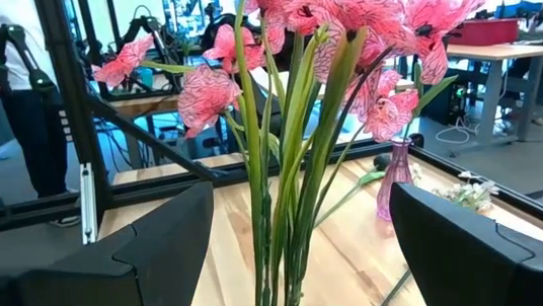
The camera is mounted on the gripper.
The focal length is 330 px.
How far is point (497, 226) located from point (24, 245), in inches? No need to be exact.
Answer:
28 in.
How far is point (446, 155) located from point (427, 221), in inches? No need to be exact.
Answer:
117 in.
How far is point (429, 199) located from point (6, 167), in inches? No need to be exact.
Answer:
156 in.
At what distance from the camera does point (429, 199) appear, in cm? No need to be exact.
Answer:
9 cm.
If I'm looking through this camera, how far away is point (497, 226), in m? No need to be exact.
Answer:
0.07 m.
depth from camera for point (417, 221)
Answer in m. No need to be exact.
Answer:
0.09 m.
